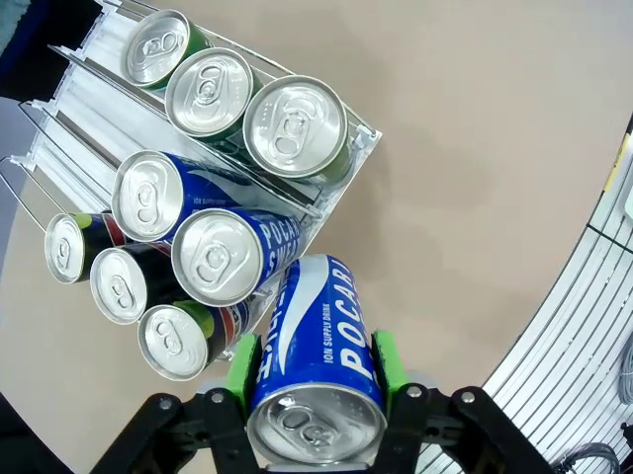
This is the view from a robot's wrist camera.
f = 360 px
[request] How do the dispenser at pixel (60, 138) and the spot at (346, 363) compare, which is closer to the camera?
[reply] the spot at (346, 363)
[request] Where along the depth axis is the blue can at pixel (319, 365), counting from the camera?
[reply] The blue can at pixel (319, 365) sits about 11.4 cm away.
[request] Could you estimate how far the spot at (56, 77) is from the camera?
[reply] Approximately 32.4 cm.
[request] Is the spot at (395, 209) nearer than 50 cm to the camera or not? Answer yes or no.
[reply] Yes
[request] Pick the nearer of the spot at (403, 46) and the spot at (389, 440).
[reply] The spot at (389, 440) is in front.
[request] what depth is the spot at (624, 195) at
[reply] Roughly 39.0 cm.
